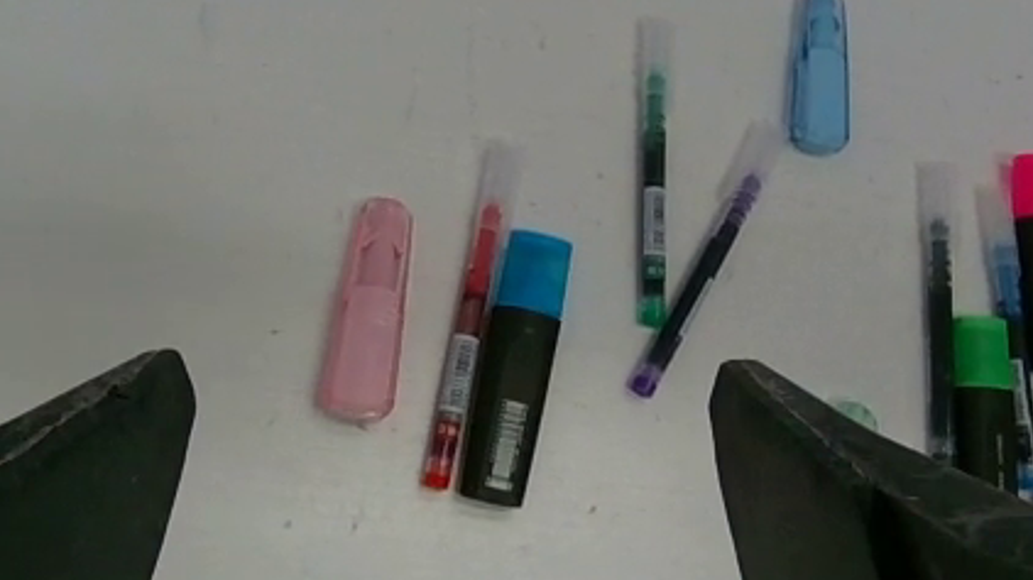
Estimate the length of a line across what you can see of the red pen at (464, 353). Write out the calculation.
True span ≈ 14.3 cm
Edge pixels: (438, 490), (505, 144)
Span in the image = √((505 − 438)² + (490 − 144)²) = 352 px
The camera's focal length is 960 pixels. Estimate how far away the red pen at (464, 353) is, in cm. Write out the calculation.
Depth = focal length × true span / span in the image = 960 × 14.3 / 352 = 39.0 cm
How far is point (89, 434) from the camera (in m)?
0.116
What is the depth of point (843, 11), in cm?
45.5
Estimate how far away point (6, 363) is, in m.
0.328
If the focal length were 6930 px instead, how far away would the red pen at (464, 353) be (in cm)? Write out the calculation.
Depth = focal length × true span / span in the image = 6930 × 14.3 / 352 = 281.5 cm
